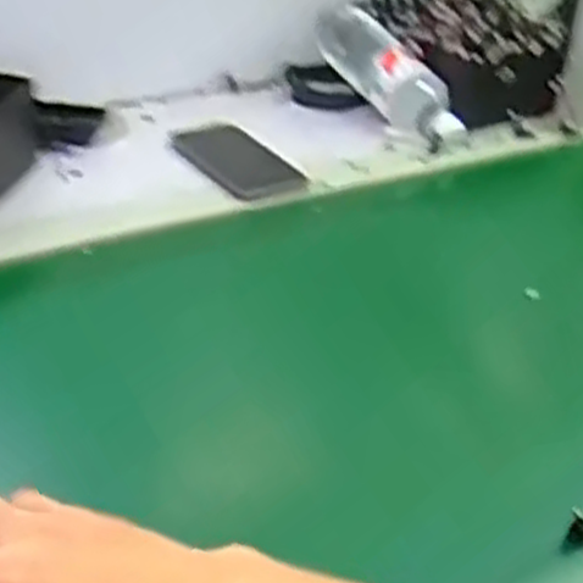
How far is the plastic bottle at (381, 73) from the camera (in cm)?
107.8
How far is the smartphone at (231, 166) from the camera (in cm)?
95.4
